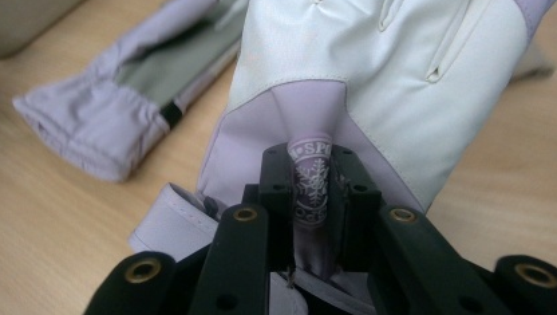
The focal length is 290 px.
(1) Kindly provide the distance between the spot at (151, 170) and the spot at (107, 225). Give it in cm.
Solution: ~4.9cm
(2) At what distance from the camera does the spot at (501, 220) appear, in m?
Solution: ~0.178m
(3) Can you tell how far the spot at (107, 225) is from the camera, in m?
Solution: ~0.205m
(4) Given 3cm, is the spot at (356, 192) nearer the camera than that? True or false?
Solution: false
